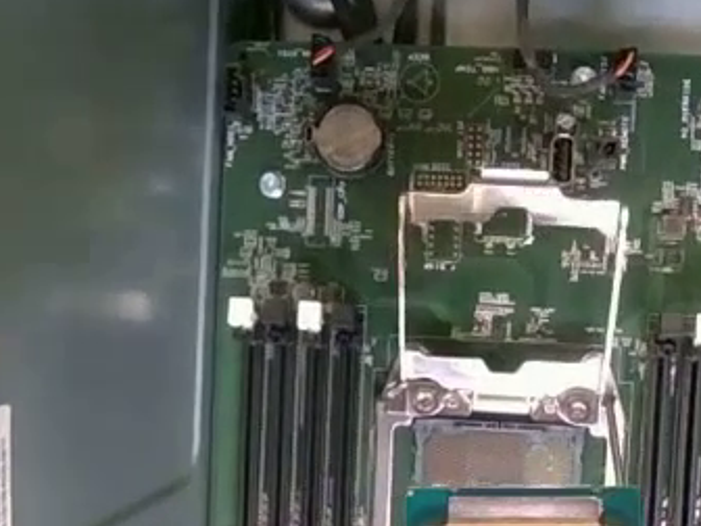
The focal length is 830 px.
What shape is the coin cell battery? The coin cell battery is round and flat, like a disc.
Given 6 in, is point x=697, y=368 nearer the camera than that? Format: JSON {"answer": false}
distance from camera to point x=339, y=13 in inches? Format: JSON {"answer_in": 10.8}
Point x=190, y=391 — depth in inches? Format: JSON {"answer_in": 9.9}
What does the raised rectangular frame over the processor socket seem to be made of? Shiny, silvery metal
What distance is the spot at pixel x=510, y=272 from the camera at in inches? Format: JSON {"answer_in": 9.8}
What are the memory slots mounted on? They are mounted on a green circuit board.
